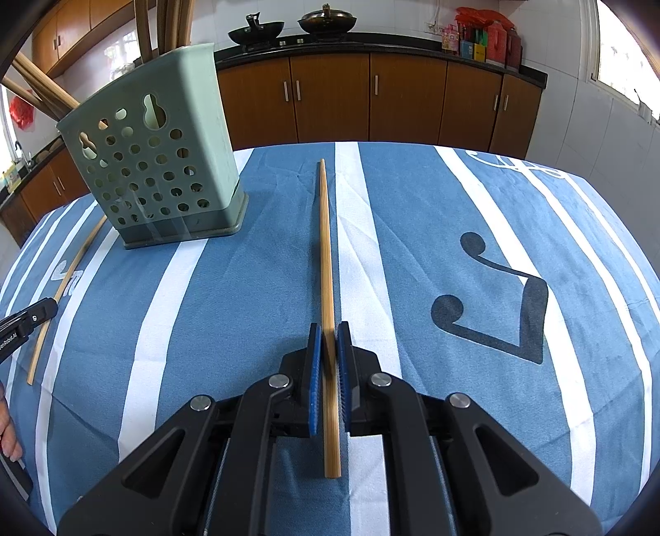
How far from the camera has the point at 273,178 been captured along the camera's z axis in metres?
0.243

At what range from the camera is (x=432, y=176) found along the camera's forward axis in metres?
0.243

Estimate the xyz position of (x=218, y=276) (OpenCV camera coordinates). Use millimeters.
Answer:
(-76, 6, 163)

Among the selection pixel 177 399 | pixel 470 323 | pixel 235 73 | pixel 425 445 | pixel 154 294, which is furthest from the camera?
pixel 235 73

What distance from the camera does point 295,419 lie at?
0.061 metres

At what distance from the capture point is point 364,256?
0.170 metres

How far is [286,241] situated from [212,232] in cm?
6.5

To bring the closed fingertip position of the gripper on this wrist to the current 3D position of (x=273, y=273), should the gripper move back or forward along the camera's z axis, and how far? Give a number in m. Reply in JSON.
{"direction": "forward", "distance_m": 0.034}

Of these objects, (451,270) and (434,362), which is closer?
(434,362)

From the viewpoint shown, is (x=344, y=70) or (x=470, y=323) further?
(x=344, y=70)

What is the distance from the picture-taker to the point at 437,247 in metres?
0.174

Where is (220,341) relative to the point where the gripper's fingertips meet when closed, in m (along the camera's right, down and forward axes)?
(-0.064, 0.006, 0.003)

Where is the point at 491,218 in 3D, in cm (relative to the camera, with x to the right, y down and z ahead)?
(14.9, -4.5, 19.7)

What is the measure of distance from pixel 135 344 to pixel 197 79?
17.3cm

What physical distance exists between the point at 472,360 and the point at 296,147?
0.951 feet

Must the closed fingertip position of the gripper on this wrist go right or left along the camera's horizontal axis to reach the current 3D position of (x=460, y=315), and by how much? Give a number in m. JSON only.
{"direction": "right", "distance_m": 0.077}

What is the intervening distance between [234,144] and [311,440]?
1.435 metres

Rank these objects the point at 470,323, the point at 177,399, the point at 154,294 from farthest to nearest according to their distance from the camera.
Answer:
the point at 154,294 > the point at 470,323 > the point at 177,399

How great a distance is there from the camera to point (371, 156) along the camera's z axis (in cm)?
26.9

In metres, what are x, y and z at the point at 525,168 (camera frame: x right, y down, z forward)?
(0.295, -0.149, 0.277)

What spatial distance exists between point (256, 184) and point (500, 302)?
236mm

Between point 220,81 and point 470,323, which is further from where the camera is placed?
point 220,81

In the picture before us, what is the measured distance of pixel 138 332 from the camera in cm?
13.4

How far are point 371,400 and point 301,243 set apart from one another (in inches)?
5.11

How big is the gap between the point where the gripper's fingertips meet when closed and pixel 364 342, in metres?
0.017

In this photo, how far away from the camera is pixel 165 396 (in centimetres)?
10.8

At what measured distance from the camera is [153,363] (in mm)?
120
